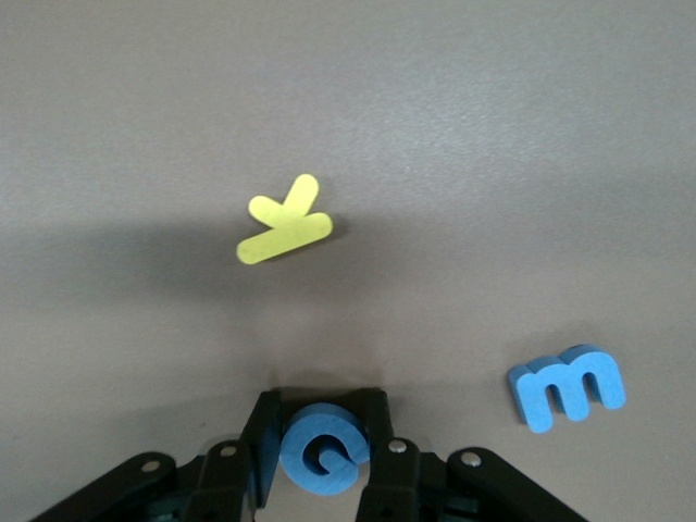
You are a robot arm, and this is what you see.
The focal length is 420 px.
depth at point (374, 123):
14.3 centimeters.
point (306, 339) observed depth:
15.4 centimeters.
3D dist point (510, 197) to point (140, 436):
16.3 centimeters.
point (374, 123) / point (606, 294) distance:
10.3 centimeters.
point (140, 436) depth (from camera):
15.9 centimeters.
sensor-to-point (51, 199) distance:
14.6 centimeters.
